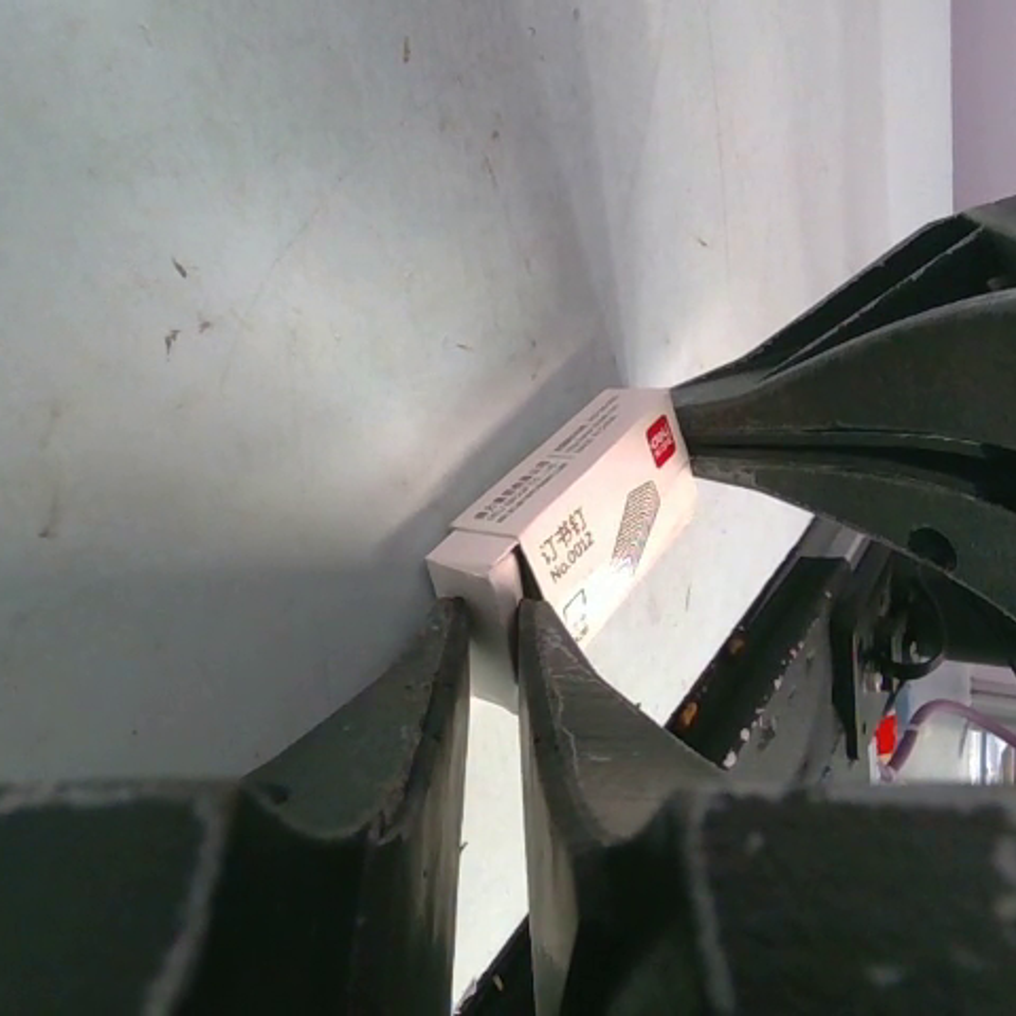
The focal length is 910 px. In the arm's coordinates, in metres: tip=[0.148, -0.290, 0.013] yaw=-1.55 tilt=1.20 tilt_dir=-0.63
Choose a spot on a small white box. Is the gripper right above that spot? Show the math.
Small white box: at (583, 509)
Spot straight below the gripper: (444, 615)
Error right in the image ≈ 0.016 m
Error up in the image ≈ 0.018 m
Image right, in the arm's axes = (cos(yaw), sin(yaw)) = (cos(-1.55), sin(-1.55)) = (0.021, -1.000)
Image up, in the arm's axes = (-sin(yaw), cos(yaw)) = (1.000, 0.021)
Move = error right * image right + error up * image up = 0.016 * (0.021, -1.000) + 0.018 * (1.000, 0.021) = (0.018, -0.016) m
Goal = tip + move = (0.148, -0.290) + (0.018, -0.016) = (0.166, -0.306) m
Length of the move = sqrt(0.018^2 + (-0.016)^2) = 0.024 m
Lined up (within 0.02 m)? 0.024 >= 0.02, so no
